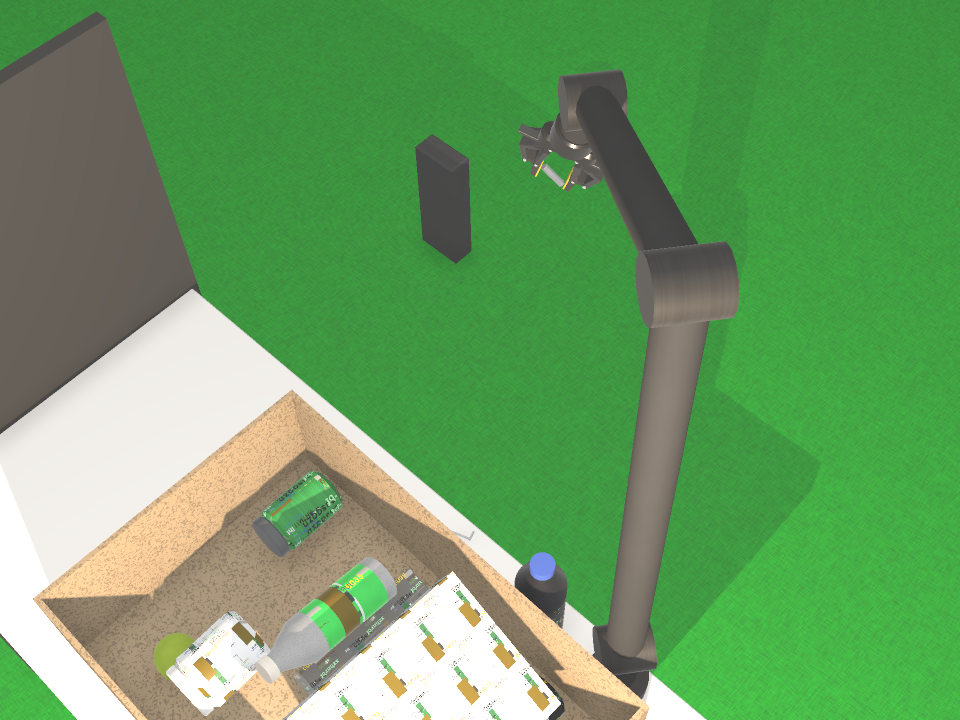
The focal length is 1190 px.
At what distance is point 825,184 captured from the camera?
2.789 meters

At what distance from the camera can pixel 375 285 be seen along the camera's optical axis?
2.639m

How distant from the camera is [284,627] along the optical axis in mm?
1371

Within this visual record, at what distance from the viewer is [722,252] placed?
2.875 feet

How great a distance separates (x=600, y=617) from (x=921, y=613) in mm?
592

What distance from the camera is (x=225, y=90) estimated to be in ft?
9.803

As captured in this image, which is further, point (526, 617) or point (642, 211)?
point (526, 617)

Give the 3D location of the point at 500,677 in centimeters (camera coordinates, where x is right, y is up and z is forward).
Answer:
(2.3, -36.0, 135.2)

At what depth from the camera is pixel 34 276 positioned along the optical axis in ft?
5.192

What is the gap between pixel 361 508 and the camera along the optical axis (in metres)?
1.636

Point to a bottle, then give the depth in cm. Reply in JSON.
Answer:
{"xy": [329, 618], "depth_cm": 137.3}

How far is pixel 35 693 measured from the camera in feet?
7.008

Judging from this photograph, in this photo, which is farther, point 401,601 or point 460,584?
point 401,601

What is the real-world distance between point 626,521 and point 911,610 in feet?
4.184

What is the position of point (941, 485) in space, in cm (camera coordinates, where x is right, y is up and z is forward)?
(90.9, -24.7, 234.6)

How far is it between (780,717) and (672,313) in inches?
56.78

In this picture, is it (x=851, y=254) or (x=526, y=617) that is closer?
(x=526, y=617)

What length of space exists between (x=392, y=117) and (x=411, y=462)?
96.9 centimetres
